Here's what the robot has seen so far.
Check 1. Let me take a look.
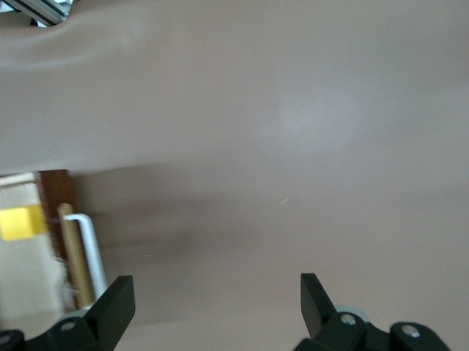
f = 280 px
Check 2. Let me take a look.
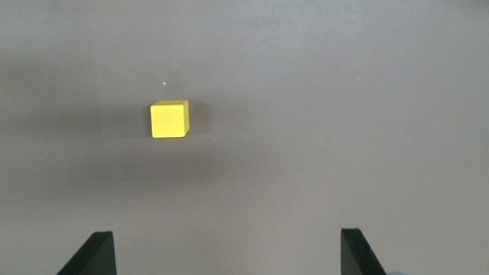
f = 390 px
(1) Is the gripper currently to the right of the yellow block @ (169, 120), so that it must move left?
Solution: Yes
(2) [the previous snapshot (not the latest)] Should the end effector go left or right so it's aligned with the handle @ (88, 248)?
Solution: Left, judging by the image.
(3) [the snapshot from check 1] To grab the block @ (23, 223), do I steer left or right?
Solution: Left, that's it.
